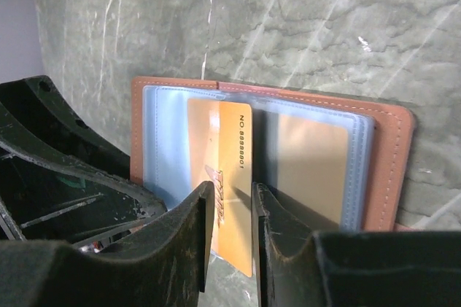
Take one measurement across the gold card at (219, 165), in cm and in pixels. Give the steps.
Physical size ≈ 8.4 cm
Opposite edges: (219, 101), (219, 256)
Size in pixels = 256 - 101 = 155 px
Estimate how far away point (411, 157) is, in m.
0.10
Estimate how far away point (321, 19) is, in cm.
12.1
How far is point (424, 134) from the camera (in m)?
0.10
